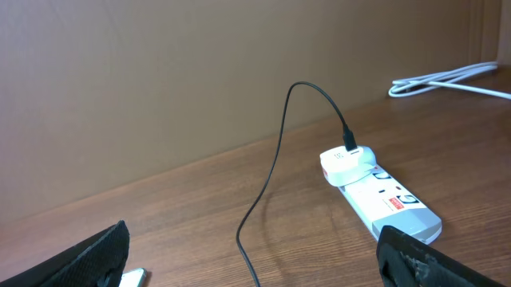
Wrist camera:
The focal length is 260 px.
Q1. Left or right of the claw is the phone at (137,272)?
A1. I'm going with left.

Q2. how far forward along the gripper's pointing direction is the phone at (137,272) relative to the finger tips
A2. Around 7.1 inches to go.

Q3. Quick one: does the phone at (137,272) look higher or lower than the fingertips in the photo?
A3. In the photo, the phone at (137,272) appears lower than the fingertips.

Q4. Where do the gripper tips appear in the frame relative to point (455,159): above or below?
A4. The gripper tips appear below point (455,159) in the frame.

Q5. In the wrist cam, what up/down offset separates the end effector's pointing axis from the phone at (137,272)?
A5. Go 9.6 inches down.

